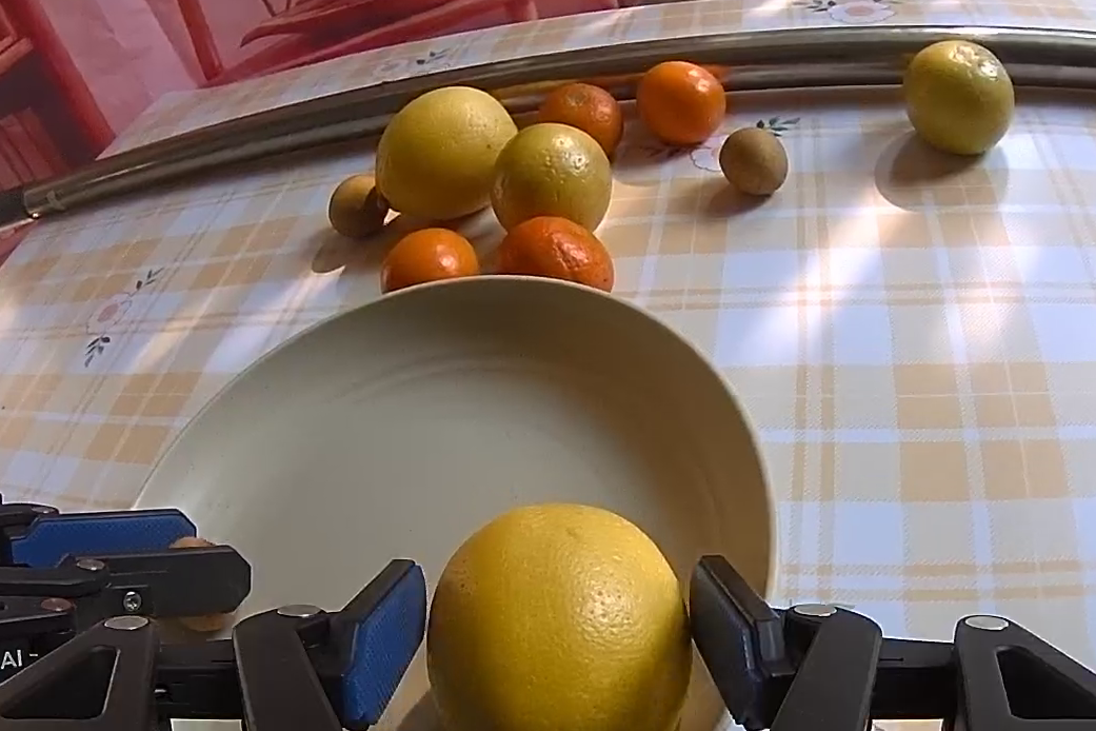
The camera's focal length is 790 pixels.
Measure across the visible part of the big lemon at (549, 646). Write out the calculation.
Real size ≈ 4.3 cm
Endpoints: (427, 646), (689, 646)
Size in the image = 689 - 427 = 262 px
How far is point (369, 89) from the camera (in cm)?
38.9
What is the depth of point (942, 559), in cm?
17.9
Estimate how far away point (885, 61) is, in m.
0.306
